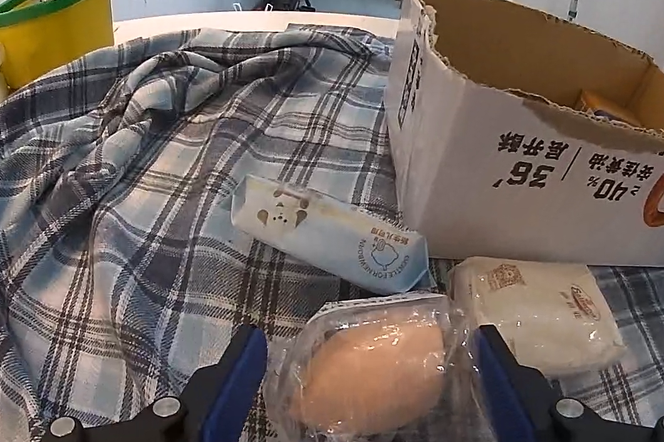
### What does the small tissue pack at (314, 227) measure across?
I'd estimate 1.0 inches.

### What's the 3D distance the box at (502, 171) to the small tissue pack at (314, 227)?
Around 2.9 inches, point to point.

### how long is the small tissue pack at (314, 227)
3.2 inches end to end.

